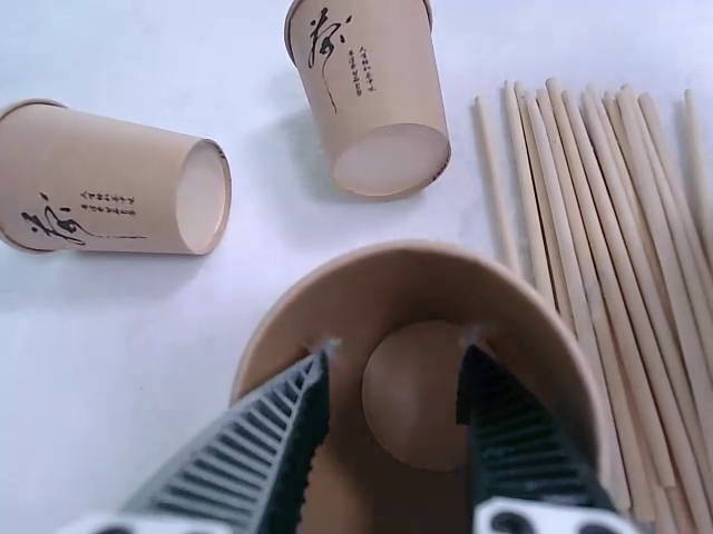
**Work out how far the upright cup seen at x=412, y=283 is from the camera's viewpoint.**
14.0 centimeters.

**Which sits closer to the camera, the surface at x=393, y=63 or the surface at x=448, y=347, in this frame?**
The surface at x=448, y=347.

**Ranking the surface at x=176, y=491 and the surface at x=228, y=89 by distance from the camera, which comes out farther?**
The surface at x=228, y=89.

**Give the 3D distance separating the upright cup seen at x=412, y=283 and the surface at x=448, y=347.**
3.4 centimeters.

